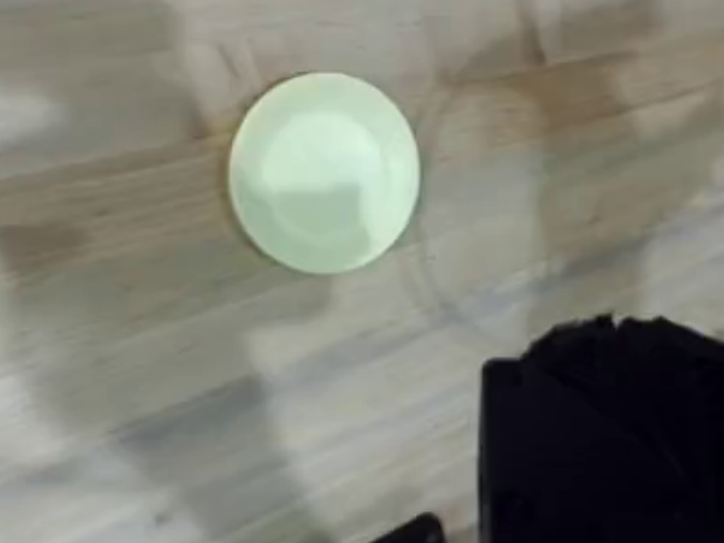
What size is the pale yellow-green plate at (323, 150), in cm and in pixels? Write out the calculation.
Actual size ≈ 11.4 cm
Opposite edges: (324, 74), (324, 273)
Size in pixels = 273 - 74 = 199 px
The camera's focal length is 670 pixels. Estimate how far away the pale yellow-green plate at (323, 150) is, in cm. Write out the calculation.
Distance = focal length * actual size / size in pixels = 670 * 11.4 / 199 = 38.4 cm
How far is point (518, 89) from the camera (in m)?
0.455
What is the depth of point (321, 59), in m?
0.380
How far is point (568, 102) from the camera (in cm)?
47.9
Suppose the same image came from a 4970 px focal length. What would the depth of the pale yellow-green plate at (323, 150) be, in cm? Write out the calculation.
Distance = focal length * actual size / size in pixels = 4970 * 11.4 / 199 = 284.7 cm
